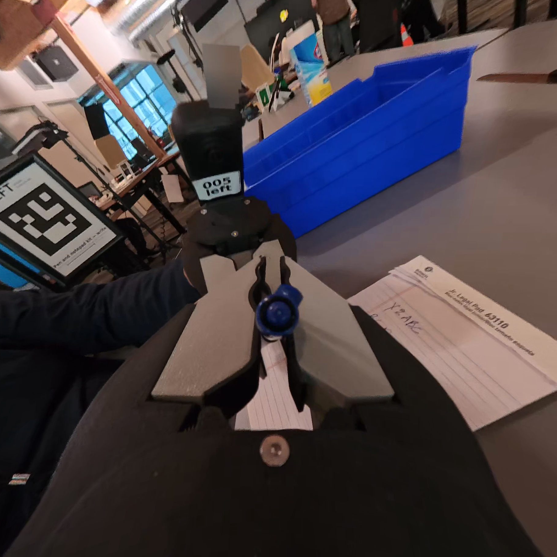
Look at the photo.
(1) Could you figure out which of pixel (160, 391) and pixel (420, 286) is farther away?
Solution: Pixel (420, 286).
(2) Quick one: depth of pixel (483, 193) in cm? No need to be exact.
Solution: 26 cm.
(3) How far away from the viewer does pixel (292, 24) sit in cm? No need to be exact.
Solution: 493 cm.
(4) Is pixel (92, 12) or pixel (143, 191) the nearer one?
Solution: Pixel (143, 191).
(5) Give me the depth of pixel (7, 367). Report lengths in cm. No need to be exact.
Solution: 30 cm.
